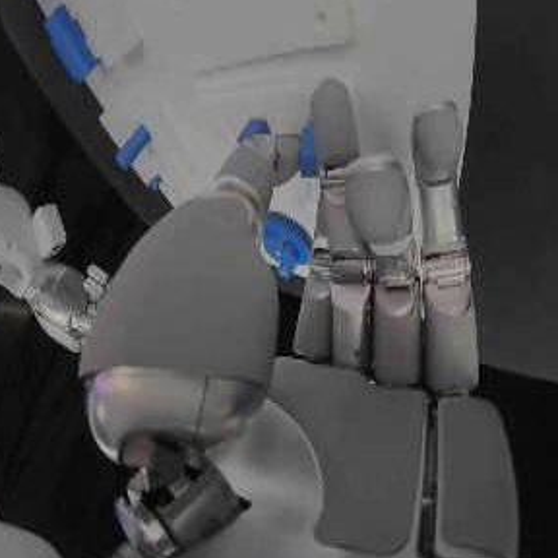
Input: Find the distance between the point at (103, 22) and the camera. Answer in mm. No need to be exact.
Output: Roughly 120 millimetres from the viewpoint.
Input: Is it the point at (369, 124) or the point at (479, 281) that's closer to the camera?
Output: The point at (369, 124) sits closer.
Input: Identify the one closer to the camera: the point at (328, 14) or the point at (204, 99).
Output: The point at (328, 14), it seems.
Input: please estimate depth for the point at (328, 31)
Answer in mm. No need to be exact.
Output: Approximately 83 millimetres.
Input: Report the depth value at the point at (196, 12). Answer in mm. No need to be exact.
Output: About 102 millimetres.
